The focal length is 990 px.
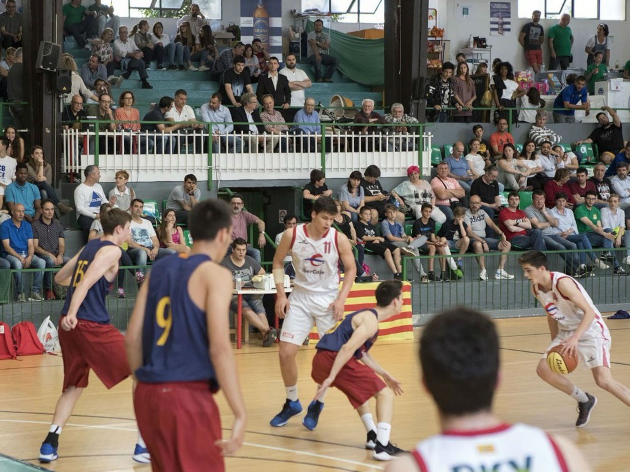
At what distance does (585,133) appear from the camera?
2102cm

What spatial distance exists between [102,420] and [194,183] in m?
7.43

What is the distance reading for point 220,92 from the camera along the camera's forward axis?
736 inches

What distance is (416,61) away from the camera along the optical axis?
62.0ft

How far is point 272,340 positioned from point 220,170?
14.5ft

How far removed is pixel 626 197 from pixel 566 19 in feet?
26.5

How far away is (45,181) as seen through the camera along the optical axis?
1441 centimetres

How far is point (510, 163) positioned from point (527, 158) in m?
0.61

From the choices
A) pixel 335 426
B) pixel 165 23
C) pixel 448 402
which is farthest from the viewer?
pixel 165 23

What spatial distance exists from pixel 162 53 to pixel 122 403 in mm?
12962

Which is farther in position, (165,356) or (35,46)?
(35,46)

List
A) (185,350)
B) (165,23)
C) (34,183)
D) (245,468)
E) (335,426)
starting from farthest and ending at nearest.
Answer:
(165,23) > (34,183) > (335,426) > (245,468) > (185,350)

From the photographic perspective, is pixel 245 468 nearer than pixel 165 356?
No

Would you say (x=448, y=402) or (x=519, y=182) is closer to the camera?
(x=448, y=402)

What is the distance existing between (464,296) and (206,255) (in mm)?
11457

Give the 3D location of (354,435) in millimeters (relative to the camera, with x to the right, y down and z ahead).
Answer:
(313, 1572, 7741)

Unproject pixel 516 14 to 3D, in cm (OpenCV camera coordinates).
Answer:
(515, -566, 2521)

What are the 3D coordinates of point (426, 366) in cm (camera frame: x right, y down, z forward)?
(26, 31, 232)

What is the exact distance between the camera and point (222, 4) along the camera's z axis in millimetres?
24173

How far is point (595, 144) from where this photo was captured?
67.4 ft

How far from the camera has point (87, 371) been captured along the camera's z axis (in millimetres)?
6924

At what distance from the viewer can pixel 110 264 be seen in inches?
261

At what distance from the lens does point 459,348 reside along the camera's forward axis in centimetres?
228
